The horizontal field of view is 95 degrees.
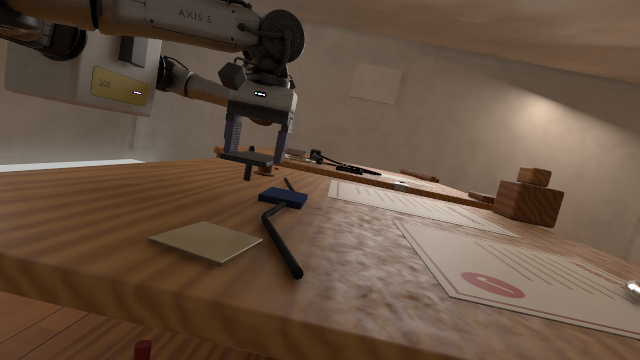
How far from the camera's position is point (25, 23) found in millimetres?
315

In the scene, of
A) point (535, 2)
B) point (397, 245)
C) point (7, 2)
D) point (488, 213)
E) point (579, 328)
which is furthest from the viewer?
point (535, 2)

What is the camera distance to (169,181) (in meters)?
0.875

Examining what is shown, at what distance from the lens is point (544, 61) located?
485.8cm

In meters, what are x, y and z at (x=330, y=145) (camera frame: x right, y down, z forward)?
(0.194, -0.638, 5.410)

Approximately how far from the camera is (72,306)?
0.335 m

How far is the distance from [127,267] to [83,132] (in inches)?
214.26

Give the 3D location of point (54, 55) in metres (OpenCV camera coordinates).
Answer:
(-0.589, -0.276, 0.649)

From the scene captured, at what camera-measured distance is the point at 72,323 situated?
1306 millimetres

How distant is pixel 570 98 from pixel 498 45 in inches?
67.61

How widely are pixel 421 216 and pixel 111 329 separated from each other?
1.164m

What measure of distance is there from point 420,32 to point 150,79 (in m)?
4.849

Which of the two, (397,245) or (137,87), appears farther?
(137,87)

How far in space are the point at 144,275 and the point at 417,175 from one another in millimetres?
3174

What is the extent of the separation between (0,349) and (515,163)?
631.5 cm

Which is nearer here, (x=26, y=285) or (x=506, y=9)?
(x=26, y=285)

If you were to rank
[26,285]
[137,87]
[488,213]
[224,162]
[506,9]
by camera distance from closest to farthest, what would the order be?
[26,285] → [137,87] → [224,162] → [488,213] → [506,9]

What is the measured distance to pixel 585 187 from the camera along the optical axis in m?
5.186

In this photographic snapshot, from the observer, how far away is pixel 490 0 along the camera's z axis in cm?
351.5

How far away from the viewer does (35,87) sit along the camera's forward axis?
2.211 ft

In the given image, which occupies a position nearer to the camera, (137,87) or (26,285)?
(26,285)

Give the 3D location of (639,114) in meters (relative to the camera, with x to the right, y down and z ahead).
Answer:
(5.462, -1.120, 5.004)

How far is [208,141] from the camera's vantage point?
18.231 ft
